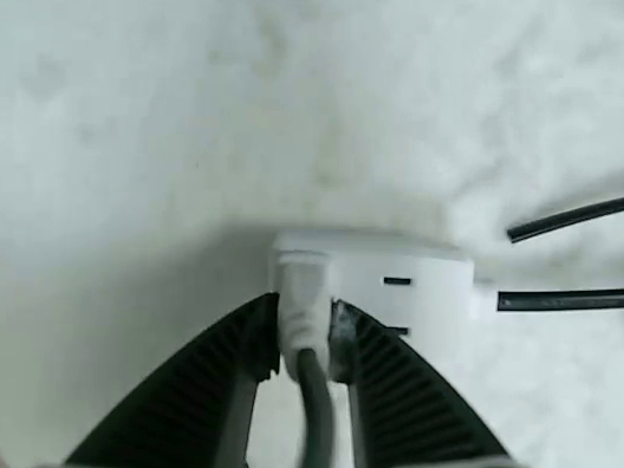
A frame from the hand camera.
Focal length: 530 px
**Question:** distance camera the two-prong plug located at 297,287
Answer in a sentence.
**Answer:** It's about 0.131 meters away.

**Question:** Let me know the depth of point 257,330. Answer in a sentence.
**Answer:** It's about 0.124 meters away.

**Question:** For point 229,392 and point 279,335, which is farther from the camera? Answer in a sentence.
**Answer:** Point 279,335 is further.

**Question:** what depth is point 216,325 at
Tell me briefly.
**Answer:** Estimated at 0.123 meters.

